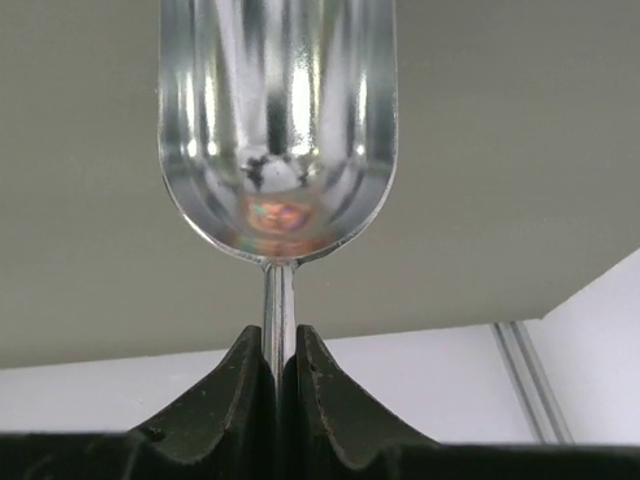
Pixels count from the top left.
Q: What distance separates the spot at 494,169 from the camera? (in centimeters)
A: 35.6
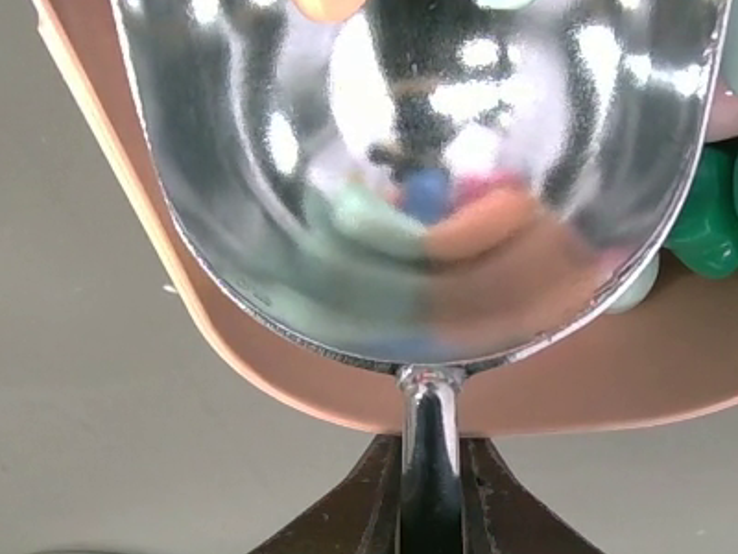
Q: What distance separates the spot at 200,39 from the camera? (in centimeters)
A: 8.5
